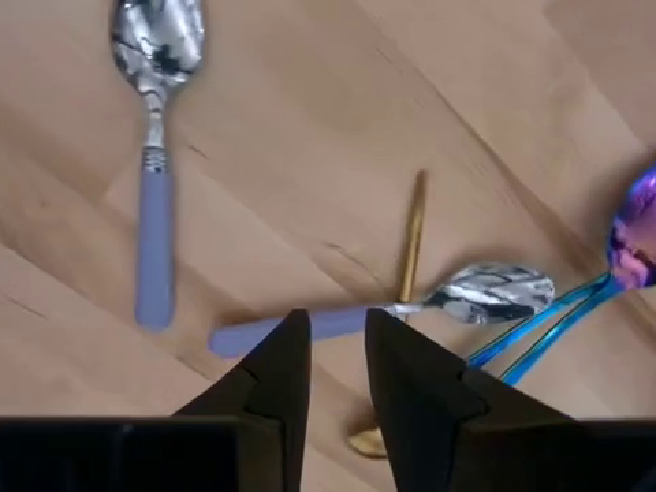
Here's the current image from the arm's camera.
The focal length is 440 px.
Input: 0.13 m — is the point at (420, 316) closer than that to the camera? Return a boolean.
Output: False
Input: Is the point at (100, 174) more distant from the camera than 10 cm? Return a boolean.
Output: True
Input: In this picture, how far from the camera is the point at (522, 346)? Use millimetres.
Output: Maybe 242 mm.
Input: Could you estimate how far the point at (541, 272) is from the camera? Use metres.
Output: It's 0.223 m away.
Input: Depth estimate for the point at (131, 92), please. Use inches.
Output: About 7.1 in from the camera.
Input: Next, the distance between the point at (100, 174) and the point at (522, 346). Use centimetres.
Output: My estimate is 22.9 cm.
